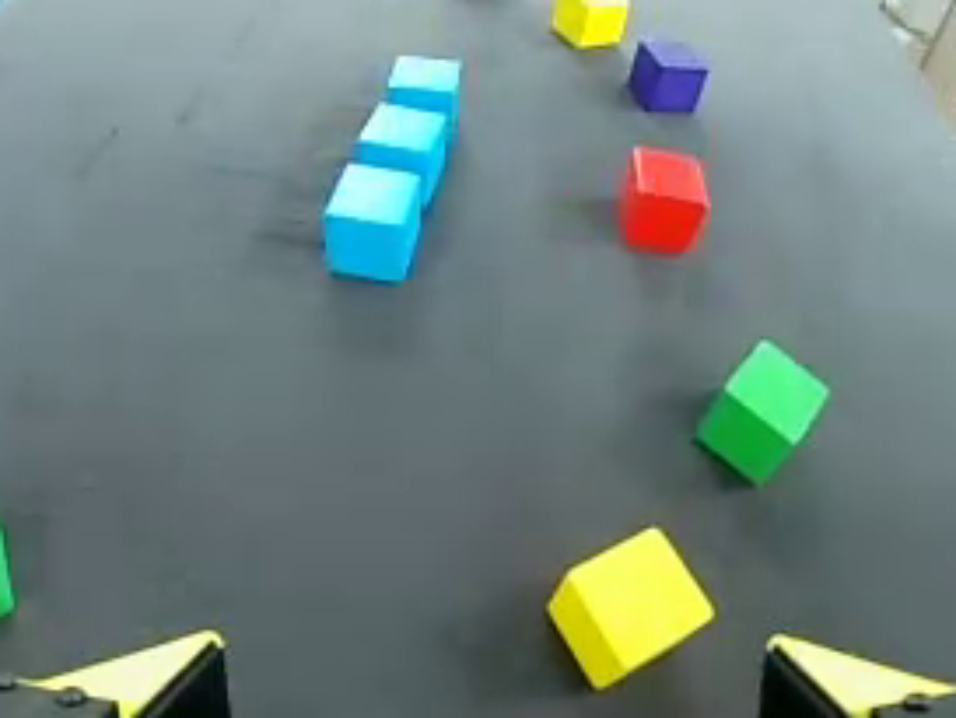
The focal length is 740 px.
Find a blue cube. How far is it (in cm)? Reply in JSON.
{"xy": [369, 215], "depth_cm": 25.5}
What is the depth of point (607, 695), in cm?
19.6
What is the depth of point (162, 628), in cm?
19.0
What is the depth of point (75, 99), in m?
0.33
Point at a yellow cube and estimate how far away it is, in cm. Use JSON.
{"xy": [625, 607], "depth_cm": 18.2}
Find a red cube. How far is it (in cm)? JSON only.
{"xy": [663, 187], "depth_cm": 28.4}
